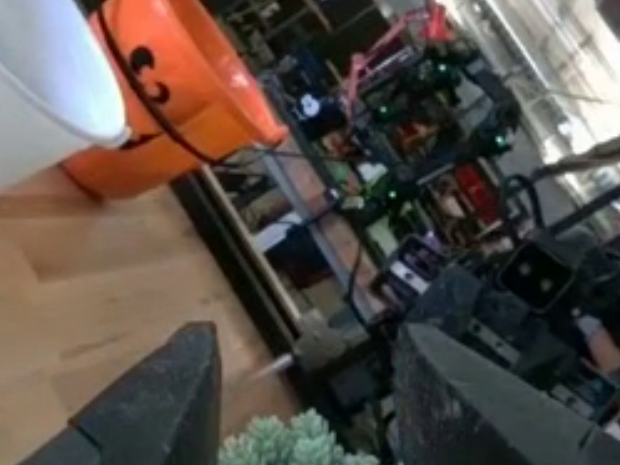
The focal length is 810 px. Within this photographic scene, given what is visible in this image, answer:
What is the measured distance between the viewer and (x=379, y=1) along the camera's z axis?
18.678 feet

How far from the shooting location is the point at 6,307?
40.3cm

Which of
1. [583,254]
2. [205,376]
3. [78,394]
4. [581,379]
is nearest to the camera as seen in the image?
[205,376]

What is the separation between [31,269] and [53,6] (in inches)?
5.98

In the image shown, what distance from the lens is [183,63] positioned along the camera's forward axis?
1.736ft

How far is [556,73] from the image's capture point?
221.80 inches

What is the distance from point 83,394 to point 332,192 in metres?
1.519

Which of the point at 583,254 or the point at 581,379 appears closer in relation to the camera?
the point at 581,379

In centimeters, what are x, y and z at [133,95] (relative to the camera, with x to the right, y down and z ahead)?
(-12.1, -9.4, 54.1)

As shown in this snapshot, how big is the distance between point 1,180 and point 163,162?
24.8cm

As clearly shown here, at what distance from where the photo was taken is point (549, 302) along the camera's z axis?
0.608m

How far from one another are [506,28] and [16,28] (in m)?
5.709

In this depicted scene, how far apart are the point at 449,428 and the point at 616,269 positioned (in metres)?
0.609

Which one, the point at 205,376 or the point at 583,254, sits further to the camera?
the point at 583,254

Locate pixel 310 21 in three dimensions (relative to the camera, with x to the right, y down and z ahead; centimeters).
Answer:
(-1.2, -148.1, 564.4)

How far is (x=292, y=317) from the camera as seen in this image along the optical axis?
2.799 ft

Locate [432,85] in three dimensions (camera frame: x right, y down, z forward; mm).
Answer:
(312, -383, 2129)

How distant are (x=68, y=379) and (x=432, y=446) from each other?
36.1 centimetres

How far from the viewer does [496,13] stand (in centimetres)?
571.5

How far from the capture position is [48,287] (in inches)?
17.92

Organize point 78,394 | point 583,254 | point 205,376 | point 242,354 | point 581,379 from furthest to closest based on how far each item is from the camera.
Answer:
point 242,354 → point 583,254 → point 581,379 → point 78,394 → point 205,376

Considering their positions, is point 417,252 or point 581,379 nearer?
point 581,379

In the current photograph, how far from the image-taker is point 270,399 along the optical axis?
679mm
